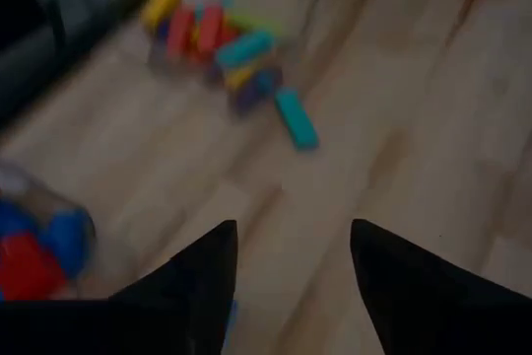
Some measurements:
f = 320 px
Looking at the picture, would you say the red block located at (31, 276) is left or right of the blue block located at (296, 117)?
left

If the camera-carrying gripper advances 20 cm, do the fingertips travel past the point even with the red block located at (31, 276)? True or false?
true

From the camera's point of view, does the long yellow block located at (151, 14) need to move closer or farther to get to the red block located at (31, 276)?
closer

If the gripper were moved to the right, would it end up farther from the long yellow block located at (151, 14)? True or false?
true

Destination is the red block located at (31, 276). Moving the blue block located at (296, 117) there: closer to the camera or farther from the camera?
closer

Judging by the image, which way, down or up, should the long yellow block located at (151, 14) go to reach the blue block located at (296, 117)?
down

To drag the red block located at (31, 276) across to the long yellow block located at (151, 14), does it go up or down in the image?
up

